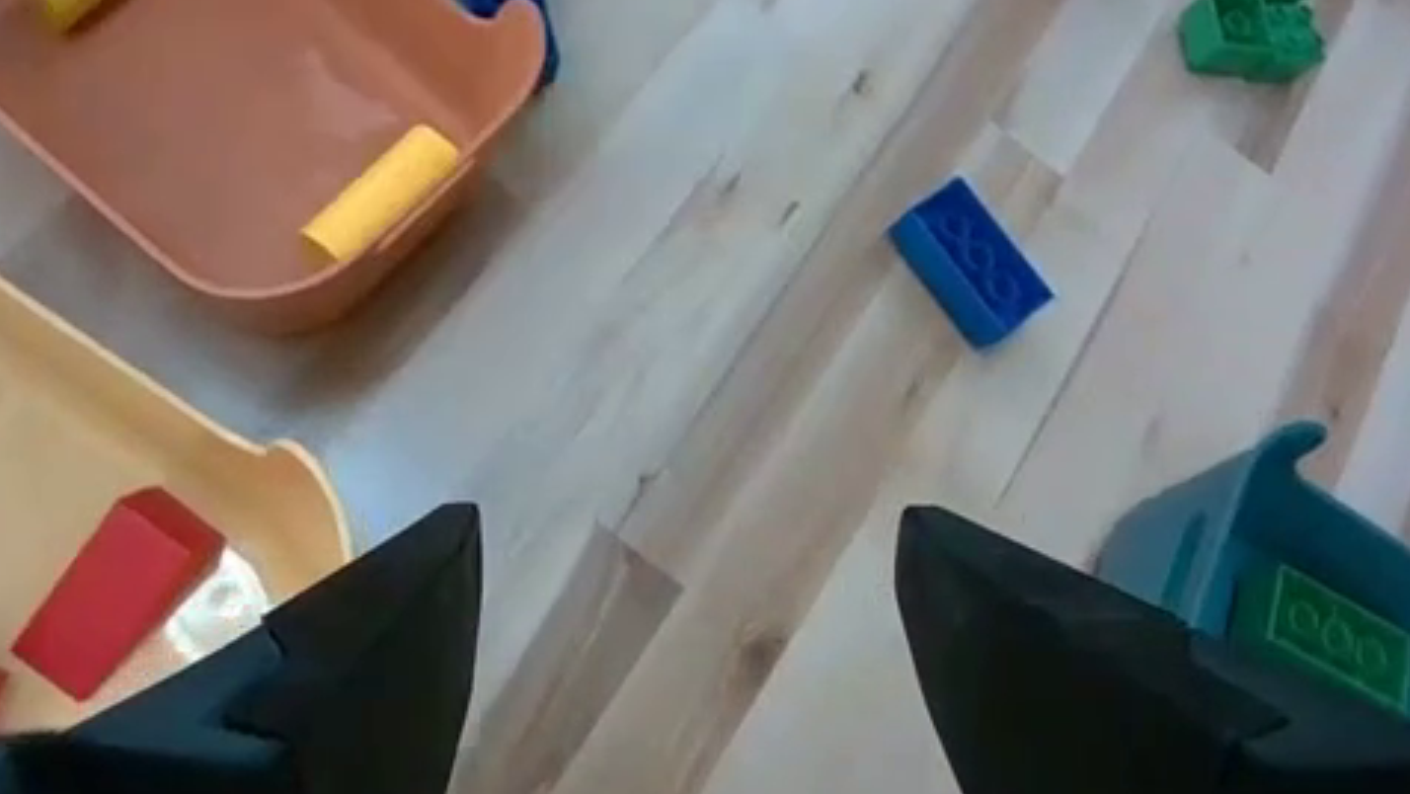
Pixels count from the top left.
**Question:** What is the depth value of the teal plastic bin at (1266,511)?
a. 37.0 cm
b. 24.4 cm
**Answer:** a

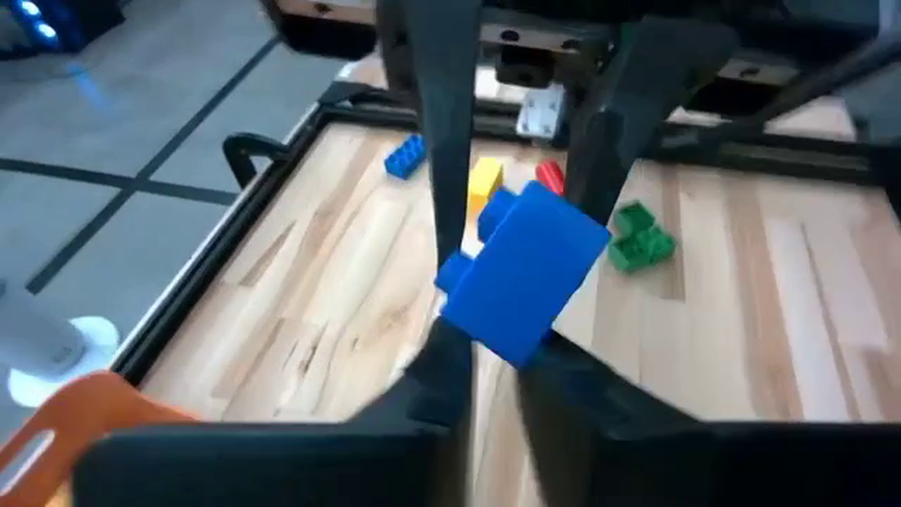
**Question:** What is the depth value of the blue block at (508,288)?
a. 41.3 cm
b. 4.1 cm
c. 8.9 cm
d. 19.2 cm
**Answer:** c

